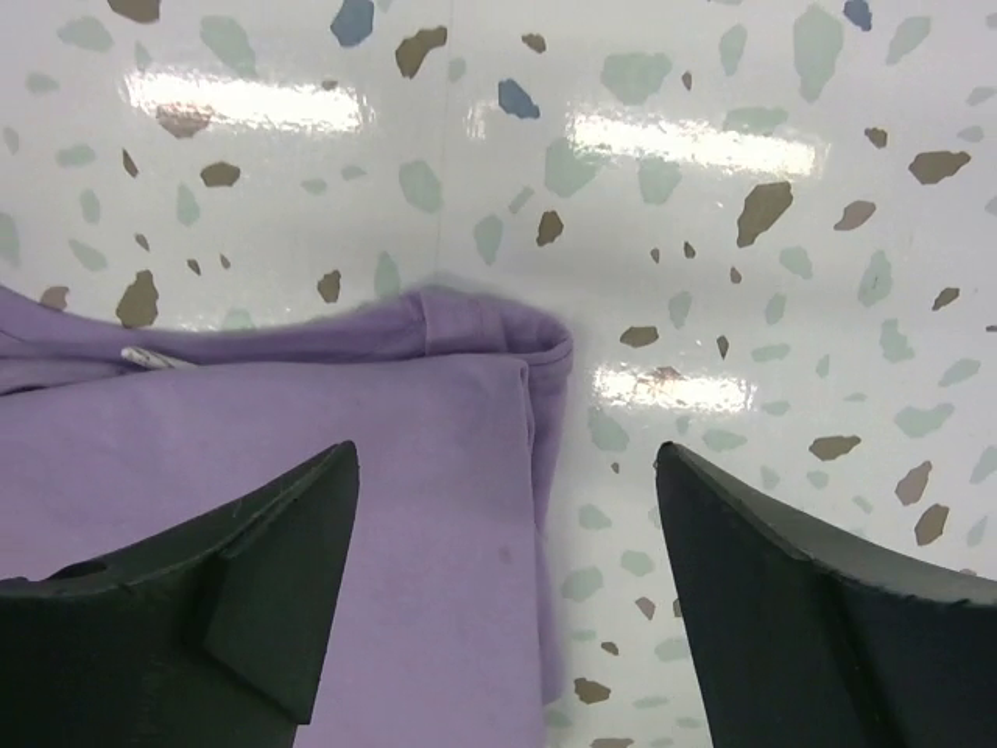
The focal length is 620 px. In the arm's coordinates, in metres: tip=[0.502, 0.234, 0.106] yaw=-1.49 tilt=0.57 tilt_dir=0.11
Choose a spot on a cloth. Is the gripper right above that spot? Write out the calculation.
Cloth: at (441, 381)
Going straight down, the gripper lands at: (510, 387)
Offset right in the image ≈ -0.023 m
Offset up in the image ≈ 0.001 m
Image right, in the arm's axes = (cos(yaw), sin(yaw)) = (cos(-1.49), sin(-1.49)) = (0.081, -0.997)
Image up, in the arm's axes = (-sin(yaw), cos(yaw)) = (0.997, 0.081)
Move = offset right * image right + offset up * image up = -0.023 * (0.081, -0.997) + 0.001 * (0.997, 0.081) = (-0.001, 0.023) m
Target = tip + move = (0.502, 0.234) + (-0.001, 0.023) = (0.501, 0.257) m
Length of the move = sqrt((-0.001)^2 + 0.023^2) = 0.023 m
Lined up (within 0.02 m)? 0.023 >= 0.02, so no
